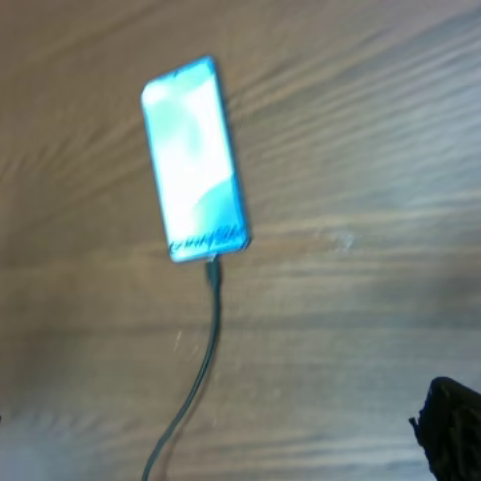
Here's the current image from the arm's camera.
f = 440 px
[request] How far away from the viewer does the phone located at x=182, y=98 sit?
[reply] approximately 35.7 cm
